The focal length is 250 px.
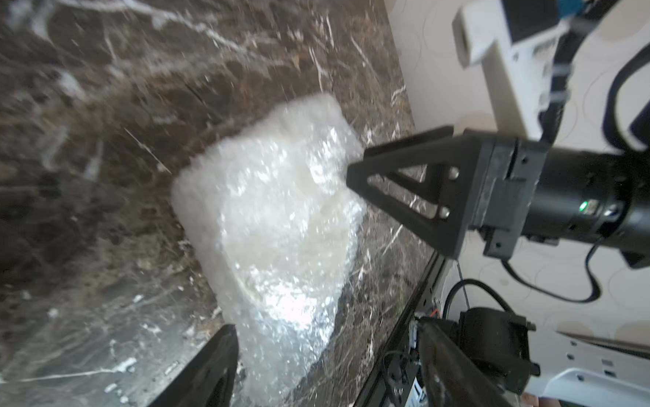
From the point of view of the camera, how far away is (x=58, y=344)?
0.418 feet

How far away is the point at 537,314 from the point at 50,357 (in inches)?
31.51

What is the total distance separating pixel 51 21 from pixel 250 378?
0.737 feet

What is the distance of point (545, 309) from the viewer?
0.567m

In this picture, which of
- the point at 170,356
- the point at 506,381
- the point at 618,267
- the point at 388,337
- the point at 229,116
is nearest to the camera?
the point at 170,356

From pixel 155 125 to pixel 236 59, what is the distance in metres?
0.096

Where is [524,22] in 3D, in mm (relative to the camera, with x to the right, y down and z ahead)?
(111, -94, 134)

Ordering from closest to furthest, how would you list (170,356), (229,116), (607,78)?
1. (170,356)
2. (229,116)
3. (607,78)

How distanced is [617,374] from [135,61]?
1.665 feet

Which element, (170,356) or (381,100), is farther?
(381,100)

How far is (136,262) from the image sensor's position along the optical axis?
0.154m

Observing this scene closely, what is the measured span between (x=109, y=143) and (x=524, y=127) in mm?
251

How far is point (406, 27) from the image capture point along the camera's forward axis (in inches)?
21.22

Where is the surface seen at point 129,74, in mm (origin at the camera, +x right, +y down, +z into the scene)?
(-128, -79, 162)

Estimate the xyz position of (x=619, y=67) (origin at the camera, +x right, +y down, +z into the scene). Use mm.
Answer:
(477, -207, 390)

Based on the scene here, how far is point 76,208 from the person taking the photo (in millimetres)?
137

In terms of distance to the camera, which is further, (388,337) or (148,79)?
(388,337)

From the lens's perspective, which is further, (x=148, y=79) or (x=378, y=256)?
(x=378, y=256)

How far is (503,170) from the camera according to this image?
4.86 inches

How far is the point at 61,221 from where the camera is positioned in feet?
0.434

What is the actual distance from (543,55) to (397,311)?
0.338 metres

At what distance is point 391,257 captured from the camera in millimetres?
388

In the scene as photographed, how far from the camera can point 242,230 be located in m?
0.136
